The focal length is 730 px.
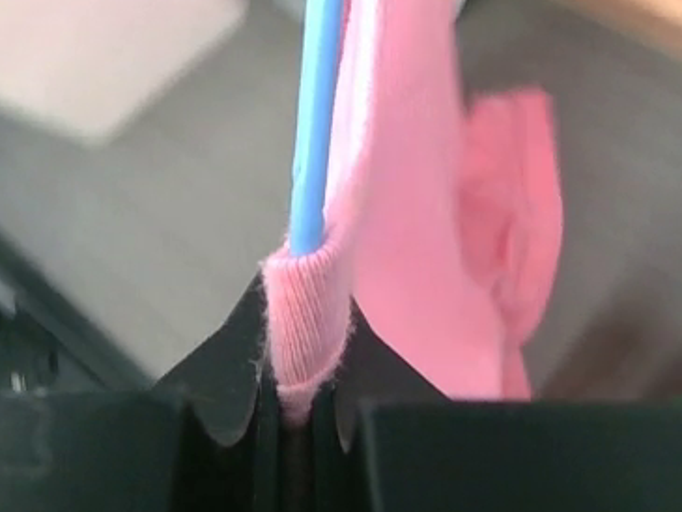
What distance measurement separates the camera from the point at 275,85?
0.579 m

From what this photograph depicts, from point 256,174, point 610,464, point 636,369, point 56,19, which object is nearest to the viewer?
point 610,464

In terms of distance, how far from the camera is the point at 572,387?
49.8 cm

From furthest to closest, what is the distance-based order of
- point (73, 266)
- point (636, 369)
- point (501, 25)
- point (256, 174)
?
point (73, 266) → point (256, 174) → point (501, 25) → point (636, 369)

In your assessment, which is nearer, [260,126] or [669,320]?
[669,320]

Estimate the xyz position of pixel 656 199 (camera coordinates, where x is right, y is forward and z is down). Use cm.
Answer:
(21.0, 49.2, -3.9)

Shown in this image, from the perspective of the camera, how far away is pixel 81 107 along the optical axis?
1.807 feet

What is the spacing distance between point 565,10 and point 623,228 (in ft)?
0.530

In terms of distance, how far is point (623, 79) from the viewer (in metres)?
0.503

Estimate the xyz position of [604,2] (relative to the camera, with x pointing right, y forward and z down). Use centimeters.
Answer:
(17.5, 47.9, -16.9)

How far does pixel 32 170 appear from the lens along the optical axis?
2.106 feet

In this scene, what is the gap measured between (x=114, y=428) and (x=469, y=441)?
1.7 centimetres

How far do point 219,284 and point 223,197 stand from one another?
70 millimetres

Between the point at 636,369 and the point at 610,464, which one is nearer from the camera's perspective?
the point at 610,464

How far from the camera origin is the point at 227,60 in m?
0.594

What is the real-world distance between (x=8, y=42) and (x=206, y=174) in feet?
0.619

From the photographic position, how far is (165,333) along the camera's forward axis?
23.17 inches

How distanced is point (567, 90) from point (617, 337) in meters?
0.173

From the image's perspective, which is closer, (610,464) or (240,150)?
(610,464)

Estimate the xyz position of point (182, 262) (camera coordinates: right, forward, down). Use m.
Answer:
(-0.129, 0.590, 0.005)

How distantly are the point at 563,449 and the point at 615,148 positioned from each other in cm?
50.6

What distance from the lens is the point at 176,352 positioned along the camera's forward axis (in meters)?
0.584

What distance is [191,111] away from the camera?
0.599m
